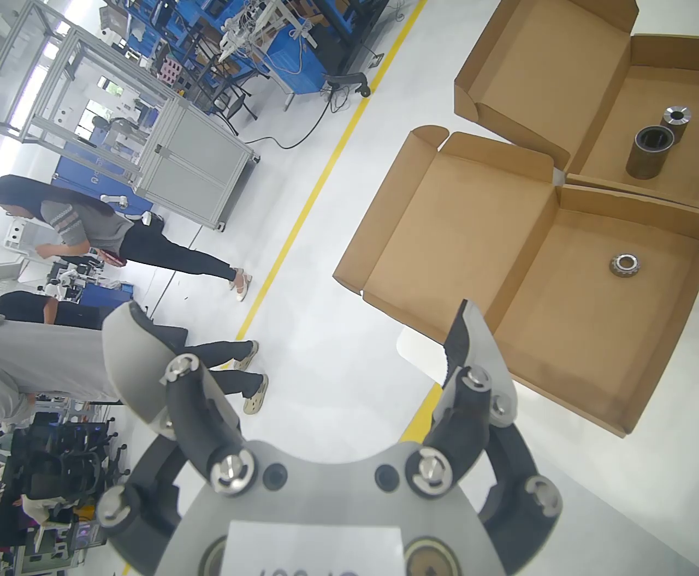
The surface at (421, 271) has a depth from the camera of 0.47 metres.
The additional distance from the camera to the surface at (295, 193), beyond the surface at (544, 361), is 1.85 metres.
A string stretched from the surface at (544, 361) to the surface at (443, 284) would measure 0.20 metres.
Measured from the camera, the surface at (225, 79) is 3.15 metres away.
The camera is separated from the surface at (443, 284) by 0.45 metres.
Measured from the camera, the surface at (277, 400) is 1.71 metres away.
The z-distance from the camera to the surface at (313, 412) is 1.49 metres.
